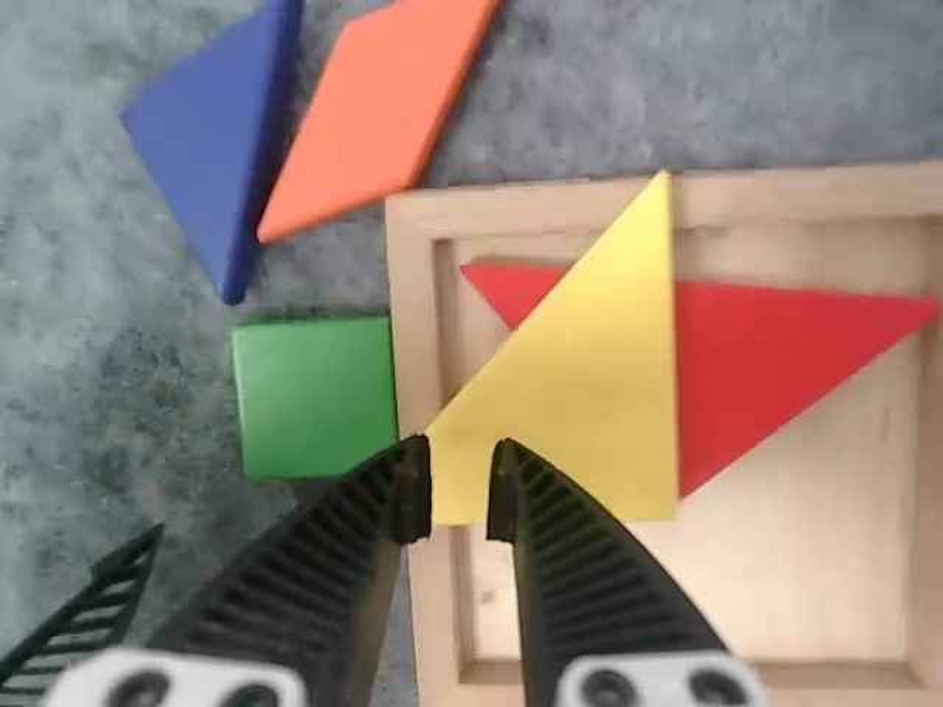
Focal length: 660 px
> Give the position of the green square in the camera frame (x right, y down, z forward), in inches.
[-1.5, 0.3, 5.7]
